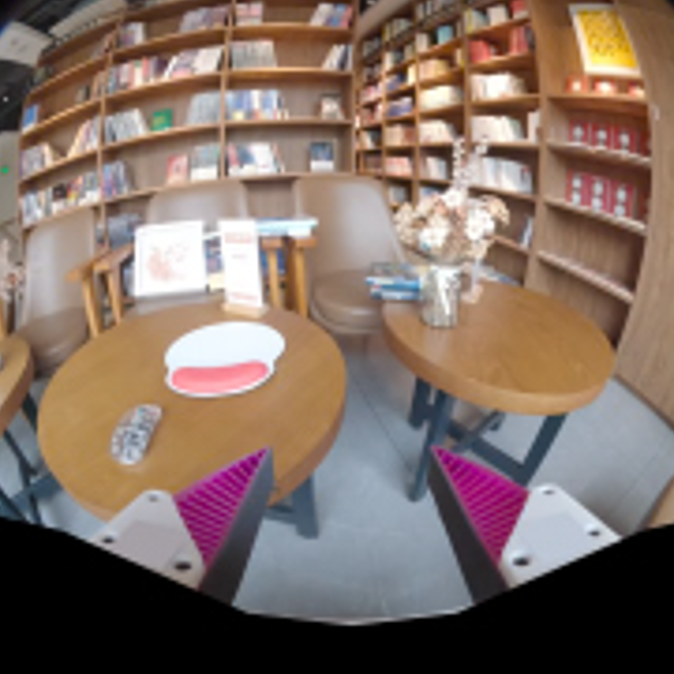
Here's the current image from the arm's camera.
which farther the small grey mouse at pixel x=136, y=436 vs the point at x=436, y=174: point at x=436, y=174
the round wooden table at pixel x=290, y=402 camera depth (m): 0.478
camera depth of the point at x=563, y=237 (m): 1.825
